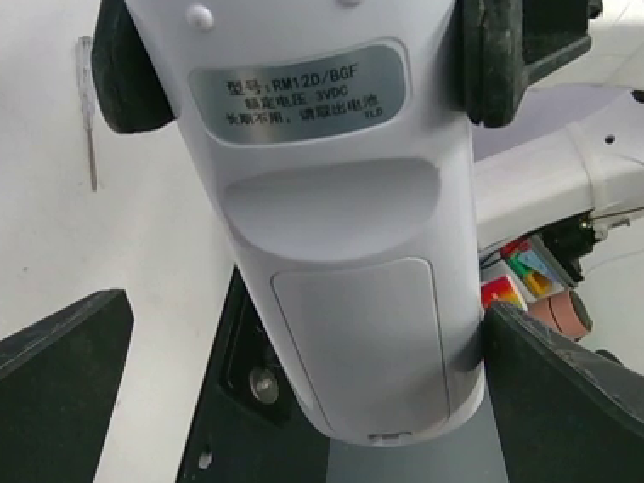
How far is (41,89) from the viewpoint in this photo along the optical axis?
48.4 cm

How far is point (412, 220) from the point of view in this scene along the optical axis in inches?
3.98

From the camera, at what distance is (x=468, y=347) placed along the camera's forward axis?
0.408 ft

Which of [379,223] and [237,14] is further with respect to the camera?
[379,223]

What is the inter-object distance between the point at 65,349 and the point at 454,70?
80mm

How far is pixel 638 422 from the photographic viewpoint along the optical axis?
3.14 inches

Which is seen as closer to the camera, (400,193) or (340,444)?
(400,193)

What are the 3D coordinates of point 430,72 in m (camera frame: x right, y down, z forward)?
(0.014, -0.022, 0.086)

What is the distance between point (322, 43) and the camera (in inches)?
3.17

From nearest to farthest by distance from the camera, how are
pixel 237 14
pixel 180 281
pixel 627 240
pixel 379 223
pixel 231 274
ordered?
1. pixel 237 14
2. pixel 379 223
3. pixel 180 281
4. pixel 231 274
5. pixel 627 240

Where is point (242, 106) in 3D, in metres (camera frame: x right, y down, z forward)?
(-0.010, -0.018, 0.088)

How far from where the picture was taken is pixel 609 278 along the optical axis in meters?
2.718

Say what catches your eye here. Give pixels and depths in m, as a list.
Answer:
- white remote [328,142]: 0.091 m

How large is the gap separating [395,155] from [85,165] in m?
0.433

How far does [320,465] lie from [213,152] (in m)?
0.483

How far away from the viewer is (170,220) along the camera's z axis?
0.530m

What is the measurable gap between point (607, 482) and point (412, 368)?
4.3 centimetres

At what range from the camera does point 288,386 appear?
541 mm
